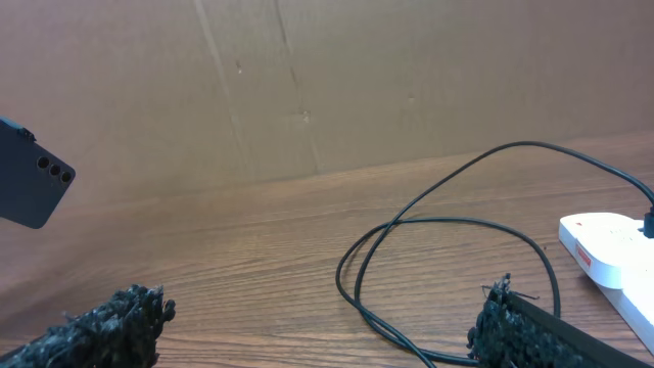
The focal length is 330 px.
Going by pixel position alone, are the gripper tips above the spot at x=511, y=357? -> Yes
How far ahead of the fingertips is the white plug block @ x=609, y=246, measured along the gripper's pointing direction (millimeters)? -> 148 mm
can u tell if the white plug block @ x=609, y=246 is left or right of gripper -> Right
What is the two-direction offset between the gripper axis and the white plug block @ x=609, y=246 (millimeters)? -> Right 228 mm, down 85 mm
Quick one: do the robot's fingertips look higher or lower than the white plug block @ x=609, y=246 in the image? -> Lower
